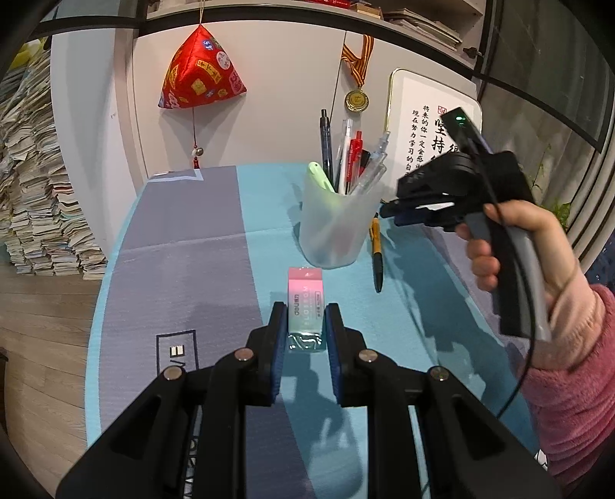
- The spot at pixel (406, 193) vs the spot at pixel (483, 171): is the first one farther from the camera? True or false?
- true
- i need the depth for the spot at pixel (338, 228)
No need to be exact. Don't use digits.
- twenty-one centimetres
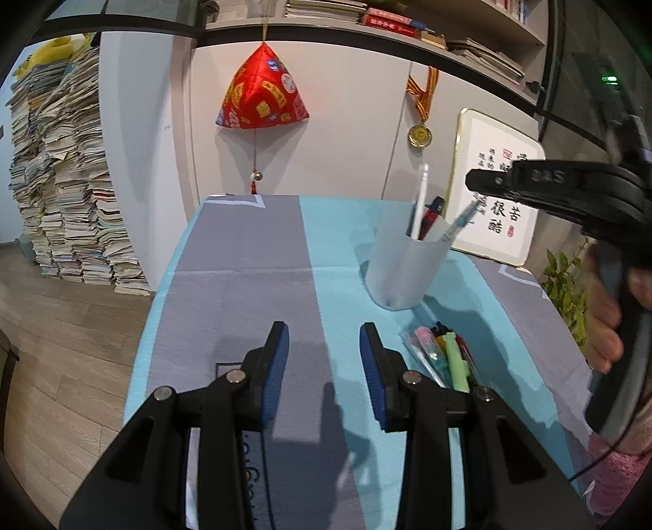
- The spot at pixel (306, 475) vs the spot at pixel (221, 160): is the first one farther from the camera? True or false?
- false
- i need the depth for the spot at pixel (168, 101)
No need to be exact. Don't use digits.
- thirty-seven centimetres
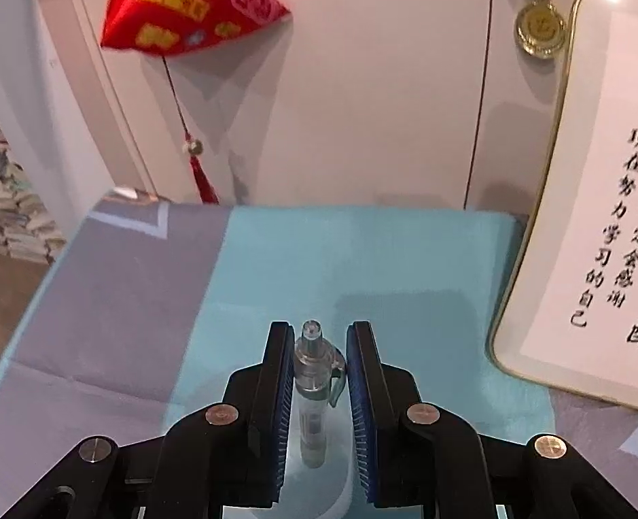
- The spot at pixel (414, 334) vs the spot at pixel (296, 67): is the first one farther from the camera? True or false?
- false
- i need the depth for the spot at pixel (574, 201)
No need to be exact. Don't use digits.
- nineteen centimetres
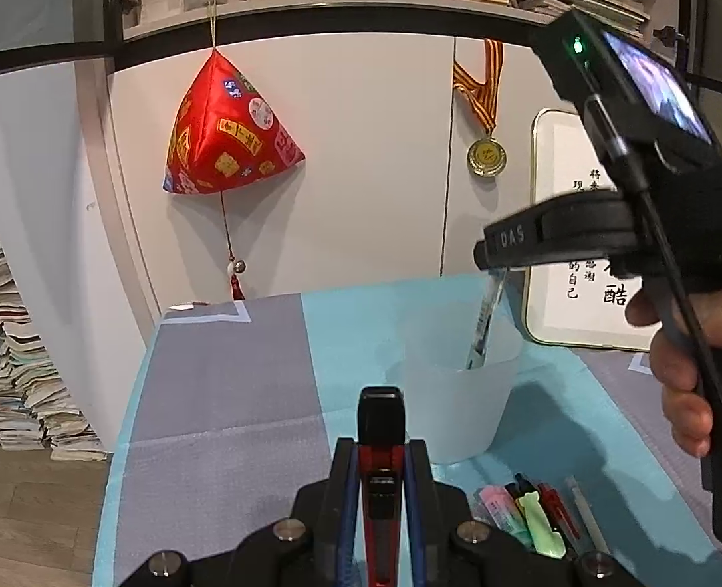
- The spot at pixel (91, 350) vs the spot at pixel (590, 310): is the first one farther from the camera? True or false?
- true
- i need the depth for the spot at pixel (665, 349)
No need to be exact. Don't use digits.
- twelve centimetres
